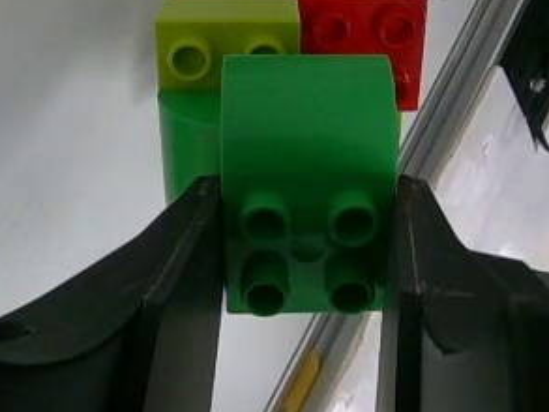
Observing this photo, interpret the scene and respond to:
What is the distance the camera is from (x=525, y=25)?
1.491ft

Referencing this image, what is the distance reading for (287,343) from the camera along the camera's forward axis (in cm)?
38.7

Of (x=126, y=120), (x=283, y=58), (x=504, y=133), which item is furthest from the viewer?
(x=504, y=133)

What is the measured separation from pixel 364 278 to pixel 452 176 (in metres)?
0.326

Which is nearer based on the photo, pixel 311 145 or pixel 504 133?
pixel 311 145

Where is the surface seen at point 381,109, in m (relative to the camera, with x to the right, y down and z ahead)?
(0.019, -0.017, 0.130)

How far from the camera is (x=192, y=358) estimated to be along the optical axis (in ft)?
0.374

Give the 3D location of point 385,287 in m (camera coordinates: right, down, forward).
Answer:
(0.014, 0.010, 0.091)

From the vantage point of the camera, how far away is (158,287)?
0.095 m

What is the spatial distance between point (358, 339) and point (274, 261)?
0.965ft

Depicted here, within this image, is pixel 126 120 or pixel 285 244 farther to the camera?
pixel 126 120

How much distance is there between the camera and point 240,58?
5.36 inches

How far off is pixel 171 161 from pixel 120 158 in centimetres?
10.8

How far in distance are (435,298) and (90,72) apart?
0.185m

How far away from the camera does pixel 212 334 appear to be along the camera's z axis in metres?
0.130

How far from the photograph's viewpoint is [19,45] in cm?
22.2

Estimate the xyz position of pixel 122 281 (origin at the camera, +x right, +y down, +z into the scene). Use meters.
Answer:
(-0.019, 0.009, 0.095)

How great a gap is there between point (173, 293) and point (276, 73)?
0.052 meters

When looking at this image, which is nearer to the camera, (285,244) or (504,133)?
(285,244)

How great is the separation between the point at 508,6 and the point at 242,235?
0.367 meters

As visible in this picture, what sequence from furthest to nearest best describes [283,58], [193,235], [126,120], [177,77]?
1. [126,120]
2. [177,77]
3. [283,58]
4. [193,235]

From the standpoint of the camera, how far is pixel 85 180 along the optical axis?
0.258m

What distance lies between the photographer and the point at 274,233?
13.3 cm
